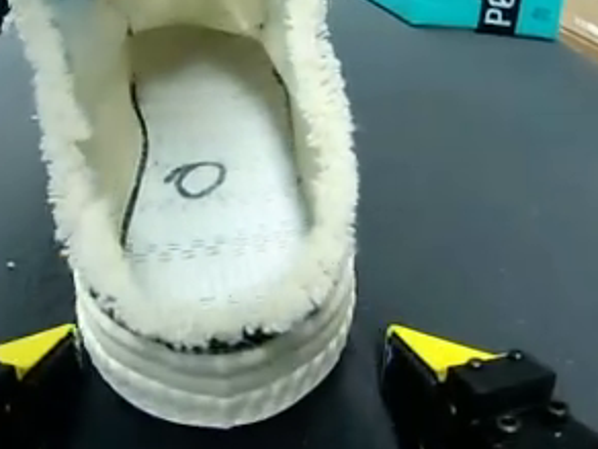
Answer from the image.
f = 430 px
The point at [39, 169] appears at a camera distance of 7.0 inches.
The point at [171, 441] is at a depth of 3.8 inches.
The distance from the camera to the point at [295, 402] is 4.3 inches.
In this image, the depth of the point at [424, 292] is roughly 5.6 inches.
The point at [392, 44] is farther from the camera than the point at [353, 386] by 9.3 inches.
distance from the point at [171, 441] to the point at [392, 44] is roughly 13.8 inches
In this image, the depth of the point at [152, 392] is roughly 3.5 inches.
